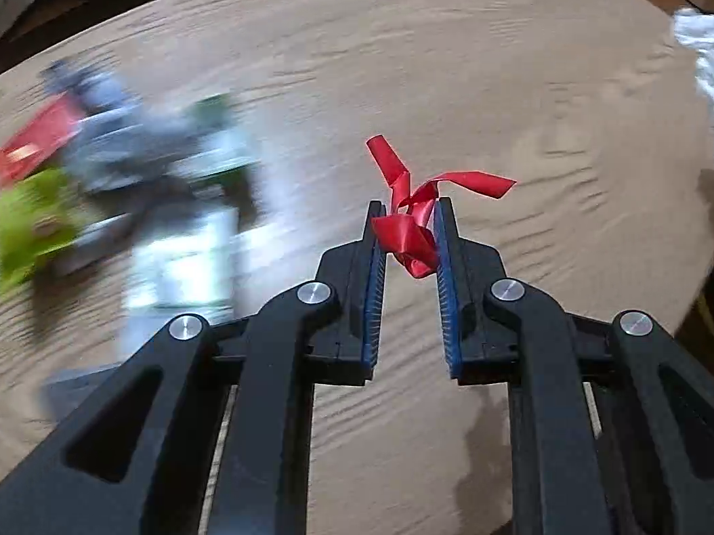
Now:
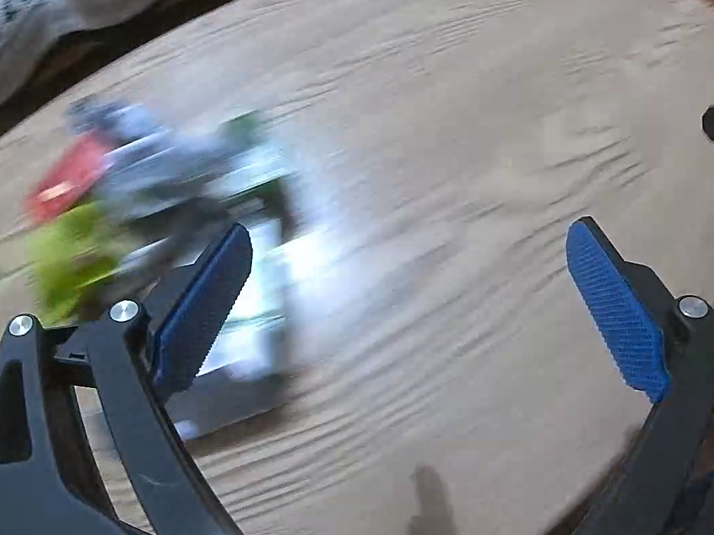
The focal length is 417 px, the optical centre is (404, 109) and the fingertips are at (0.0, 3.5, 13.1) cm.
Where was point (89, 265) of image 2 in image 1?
[48, 233]
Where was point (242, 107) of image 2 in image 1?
[216, 86]
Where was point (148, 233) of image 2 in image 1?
[108, 207]
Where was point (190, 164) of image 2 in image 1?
[154, 142]
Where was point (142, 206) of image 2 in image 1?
[104, 179]
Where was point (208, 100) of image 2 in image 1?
[185, 75]
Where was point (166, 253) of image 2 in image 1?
[124, 228]
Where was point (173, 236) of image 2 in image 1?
[132, 212]
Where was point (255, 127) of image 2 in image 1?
[225, 110]
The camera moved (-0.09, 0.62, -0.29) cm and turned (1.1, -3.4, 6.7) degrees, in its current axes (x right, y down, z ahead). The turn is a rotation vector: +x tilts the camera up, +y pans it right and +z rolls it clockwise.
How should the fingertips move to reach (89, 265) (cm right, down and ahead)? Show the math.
Match in image 1: (48, 233)
Lens distortion: too large to triangulate
Depth by eye ≈ 17.7 cm
Right of the camera ≈ -18.3 cm
Down from the camera ≈ 9.0 cm
From the fingertips = (right, down, depth) − fingertips = (-18.3, 9.0, 17.7) − (0.0, 3.5, 13.1) = (-18.3, 5.5, 4.6) cm
Between the fingers? no
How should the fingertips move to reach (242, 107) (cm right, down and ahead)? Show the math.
Match in image 1: (216, 86)
Lens distortion: small
With the camera's turn undone = (216, 86) rotated by (-1.1, 3.4, -6.7) degrees = (244, 115)
Shift in y = 115 − 107 = 8 px, too small to triangulate
Depth by eye ≈ 31.9 cm
Right of the camera ≈ -13.2 cm
Down from the camera ≈ -0.2 cm
From the fingertips = (right, down, depth) − fingertips = (-13.2, -0.2, 31.9) − (0.0, 3.5, 13.1) = (-13.2, -3.7, 18.8) cm
Between the fingers? no
